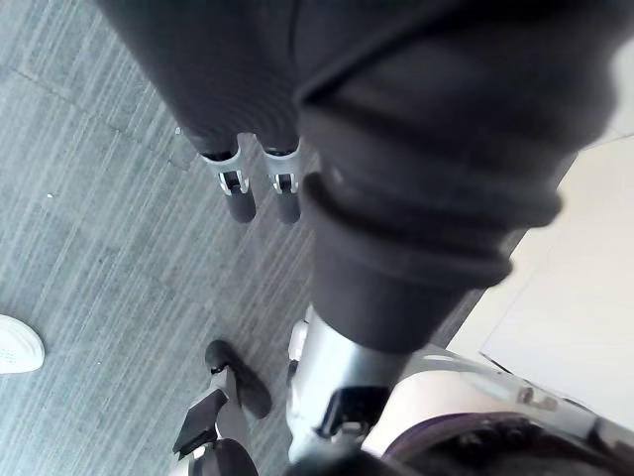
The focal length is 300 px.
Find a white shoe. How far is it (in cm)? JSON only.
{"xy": [21, 344], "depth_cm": 57.2}
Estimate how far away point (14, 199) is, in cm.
54.0
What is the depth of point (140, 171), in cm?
53.8
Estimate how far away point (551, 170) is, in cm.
6.8
